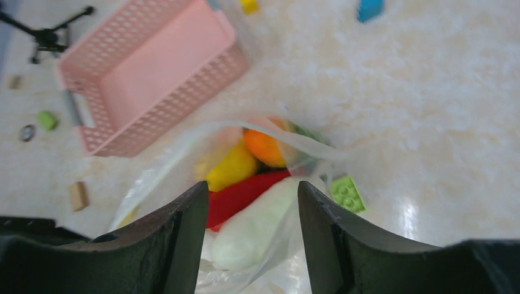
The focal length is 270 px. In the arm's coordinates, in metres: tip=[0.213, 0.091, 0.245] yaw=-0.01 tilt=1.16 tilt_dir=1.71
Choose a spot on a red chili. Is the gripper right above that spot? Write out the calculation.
Red chili: at (244, 193)
Where the gripper would land: (309, 205)
Error right in the picture ~ -0.056 m
Error up in the picture ~ 0.009 m
Picture right, in the arm's axes = (cos(yaw), sin(yaw)) = (cos(-0.01), sin(-0.01)) = (1.000, -0.010)
Picture up, in the arm's axes = (-sin(yaw), cos(yaw)) = (0.010, 1.000)
Move = error right * picture right + error up * picture up = -0.056 * (1.000, -0.010) + 0.009 * (0.010, 1.000) = (-0.056, 0.010) m
New position = tip + move = (0.213, 0.091) + (-0.056, 0.010) = (0.157, 0.101) m
Distance to move = sqrt((-0.056)**2 + 0.010**2) = 0.057 m
Lined up (within 0.02 m)? 0.057 >= 0.02, so no
